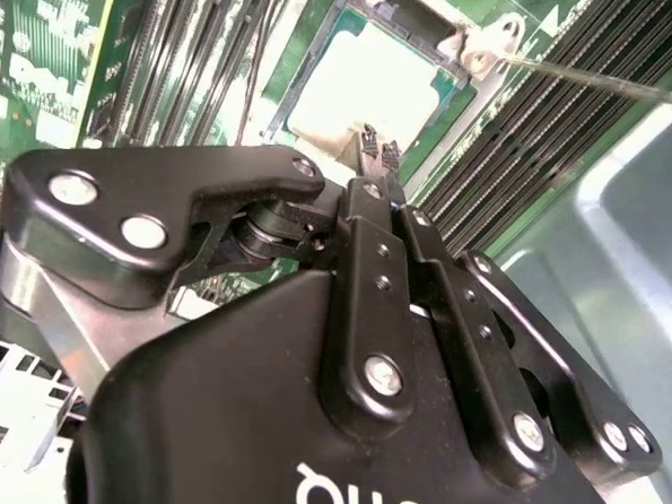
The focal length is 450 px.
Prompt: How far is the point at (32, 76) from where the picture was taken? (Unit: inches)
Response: 6.2 inches

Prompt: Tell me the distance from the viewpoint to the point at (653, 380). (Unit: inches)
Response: 4.9 inches

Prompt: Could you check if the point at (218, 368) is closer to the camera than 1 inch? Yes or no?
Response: No

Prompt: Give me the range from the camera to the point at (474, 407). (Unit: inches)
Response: 3.1 inches

